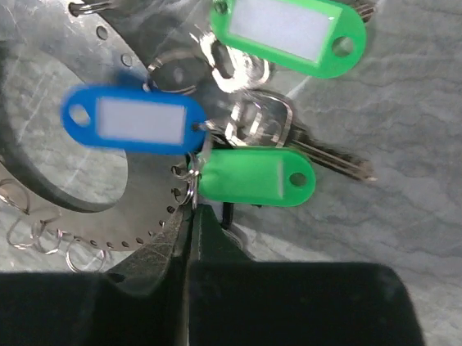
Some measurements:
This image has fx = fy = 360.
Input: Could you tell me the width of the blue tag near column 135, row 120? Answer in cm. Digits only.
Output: 2.2
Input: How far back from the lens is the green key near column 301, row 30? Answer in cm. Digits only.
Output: 10.4
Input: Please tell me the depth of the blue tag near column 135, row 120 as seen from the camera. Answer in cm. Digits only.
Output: 12.5
